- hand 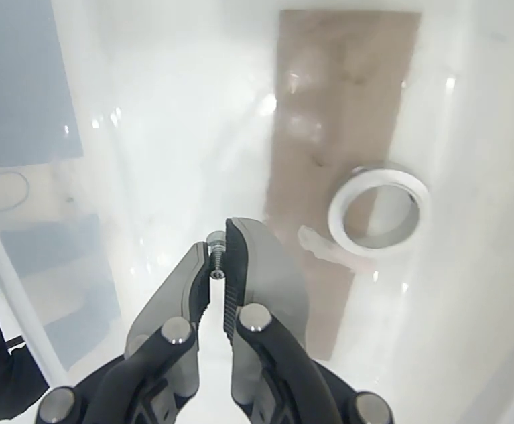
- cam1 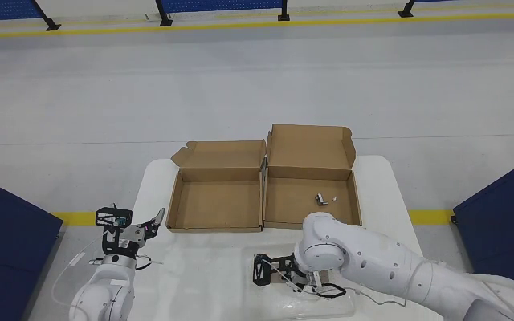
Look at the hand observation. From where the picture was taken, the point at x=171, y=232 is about 20.5 cm away.
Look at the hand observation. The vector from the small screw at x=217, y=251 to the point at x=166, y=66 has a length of 10.2 cm.
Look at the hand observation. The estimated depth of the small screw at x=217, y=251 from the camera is 12.4 cm.
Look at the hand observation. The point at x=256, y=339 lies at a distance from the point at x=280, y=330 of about 0.7 cm.
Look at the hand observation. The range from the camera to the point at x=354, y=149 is 17.5 cm.
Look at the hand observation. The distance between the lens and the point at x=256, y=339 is 8.3 cm.
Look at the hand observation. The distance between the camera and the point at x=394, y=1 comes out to 14.7 cm.
